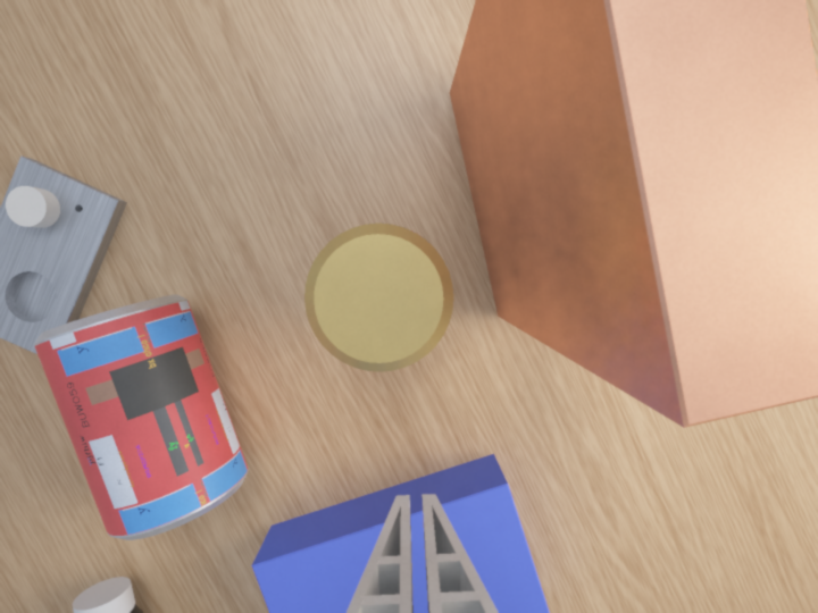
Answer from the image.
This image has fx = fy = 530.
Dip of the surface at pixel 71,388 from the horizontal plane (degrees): 19 deg
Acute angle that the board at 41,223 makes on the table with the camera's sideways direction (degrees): 65 deg
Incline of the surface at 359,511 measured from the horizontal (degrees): 90 deg
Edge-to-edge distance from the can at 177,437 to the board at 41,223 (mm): 16 mm
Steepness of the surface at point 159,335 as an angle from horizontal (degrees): 54 deg
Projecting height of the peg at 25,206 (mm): 12 mm
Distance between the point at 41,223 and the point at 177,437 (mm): 146 mm
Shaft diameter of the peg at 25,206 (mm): 22 mm
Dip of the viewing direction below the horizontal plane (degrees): 85 deg
